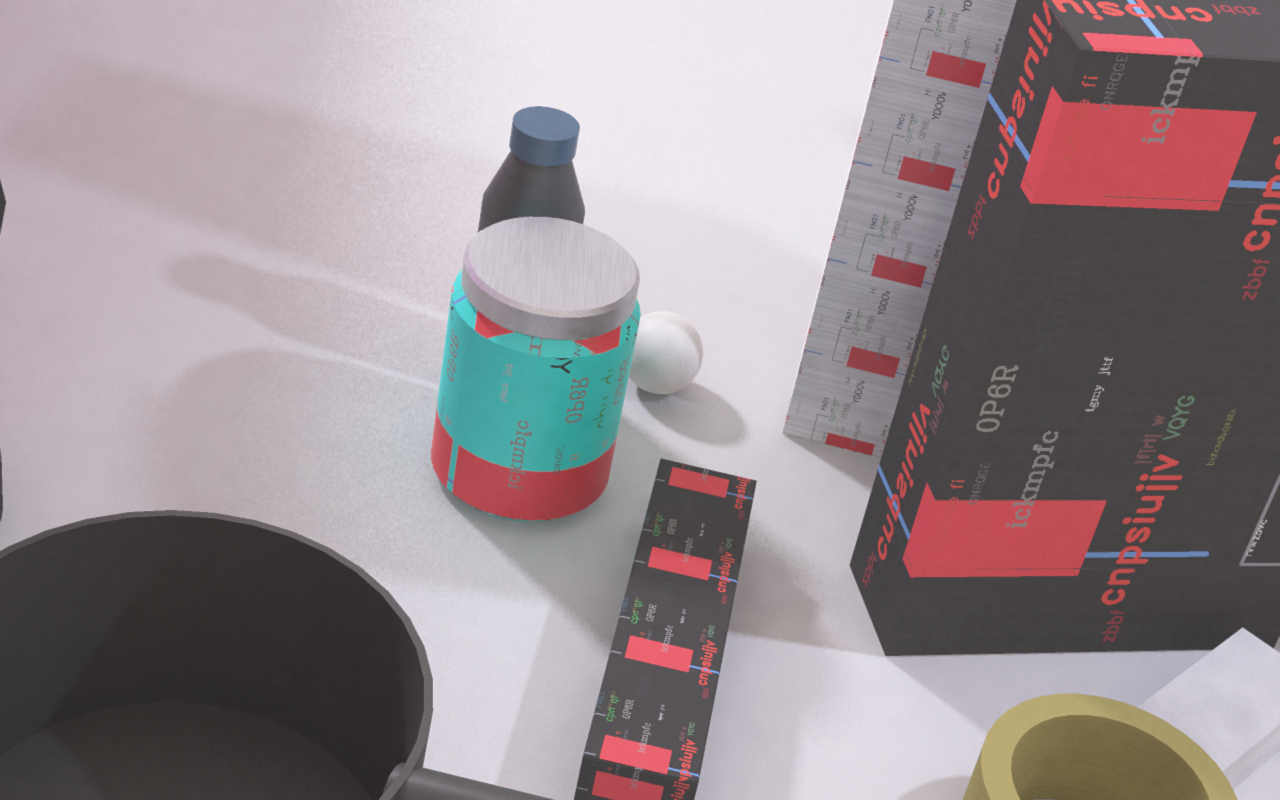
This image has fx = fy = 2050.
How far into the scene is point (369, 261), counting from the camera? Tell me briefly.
Point (369, 261) has a depth from the camera of 1044 mm.
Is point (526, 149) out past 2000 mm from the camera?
no
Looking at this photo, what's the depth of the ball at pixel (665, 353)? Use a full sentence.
The z-distance from the camera to the ball at pixel (665, 353) is 966 mm.
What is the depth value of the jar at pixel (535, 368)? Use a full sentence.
The jar at pixel (535, 368) appears at a camera distance of 843 mm.
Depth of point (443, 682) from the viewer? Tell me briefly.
Point (443, 682) lies at roughly 814 mm from the camera.
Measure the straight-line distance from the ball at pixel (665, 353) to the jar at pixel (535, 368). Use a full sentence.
The 3D distance between the ball at pixel (665, 353) and the jar at pixel (535, 368) comes to 135 mm.
